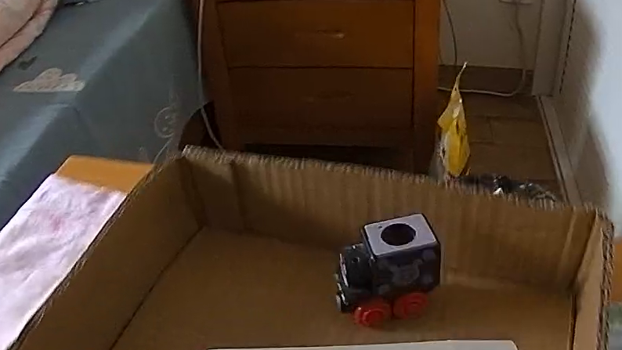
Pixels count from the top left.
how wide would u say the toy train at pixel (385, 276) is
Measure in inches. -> 2.1 in
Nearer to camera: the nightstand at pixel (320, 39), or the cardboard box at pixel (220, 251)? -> the cardboard box
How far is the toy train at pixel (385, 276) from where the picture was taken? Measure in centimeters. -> 28.8 cm
